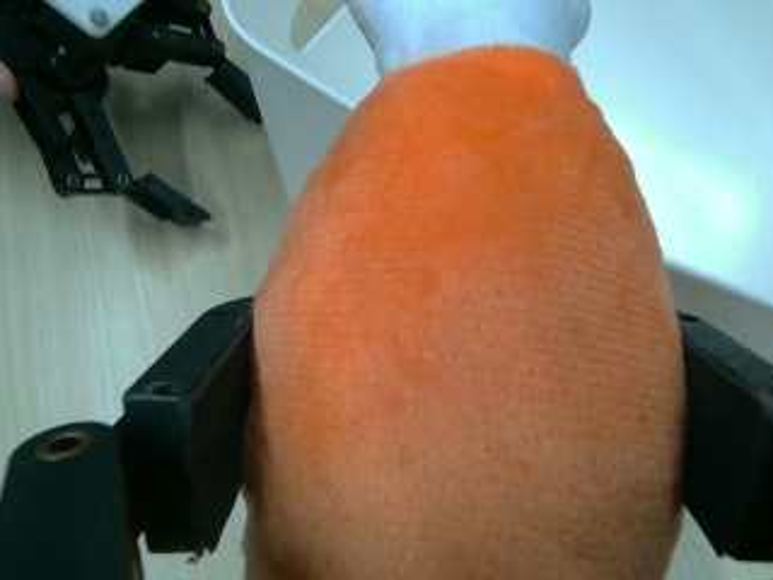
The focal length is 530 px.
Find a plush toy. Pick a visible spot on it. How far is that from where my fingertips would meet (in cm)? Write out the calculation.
Where the fingertips would meet: at (434, 320), depth ≈ 11.2 cm
Plush toy: at (467, 419), depth ≈ 6.6 cm
Ahead = object depth - fingertip depth = 6.6 - 11.2 = -4.6 cm
Right of the fingertips ≈ 0.1 cm
Down from the fingertips ≈ 1.0 cm
Distance = √(ahead² + right² + down²) = √((-4.6)² + 0.1² + 1.0²) = 4.7 cm
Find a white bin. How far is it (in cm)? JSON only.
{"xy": [747, 90], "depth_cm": 28.1}
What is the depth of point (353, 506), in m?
0.067
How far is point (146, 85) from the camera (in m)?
0.344
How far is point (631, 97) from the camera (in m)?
0.321
